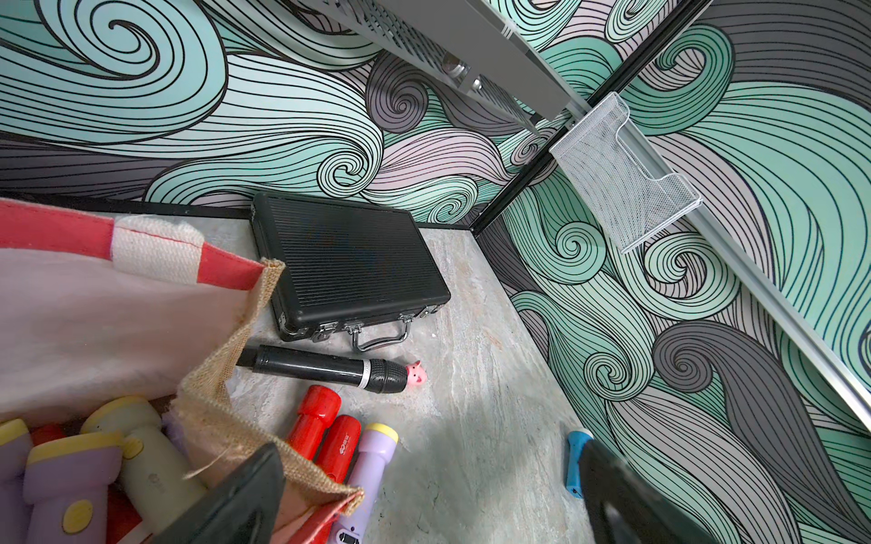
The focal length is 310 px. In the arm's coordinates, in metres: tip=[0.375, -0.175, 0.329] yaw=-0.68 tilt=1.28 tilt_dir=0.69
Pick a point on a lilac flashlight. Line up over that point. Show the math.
Lilac flashlight: pixel (379, 439)
Where the gripper would land: (334, 498)
Offset right in the image ≈ 0.109 m
Offset up in the image ≈ 0.094 m
Image right, in the arm's axes = (cos(yaw), sin(yaw)) = (cos(-0.68), sin(-0.68)) = (0.778, -0.629)
Image up, in the arm's axes = (-sin(yaw), cos(yaw)) = (0.629, 0.778)
Move = offset right × image right + offset up × image up = 0.109 × (0.778, -0.629) + 0.094 × (0.629, 0.778) = (0.144, 0.005) m
Goal = tip + move = (0.375, -0.175) + (0.144, 0.005) = (0.519, -0.170) m
Distance to move = √(0.144² + 0.005²) = 0.144 m
Lined up before the move (within 0.02 m)? 0.144 ≥ 0.02, so no
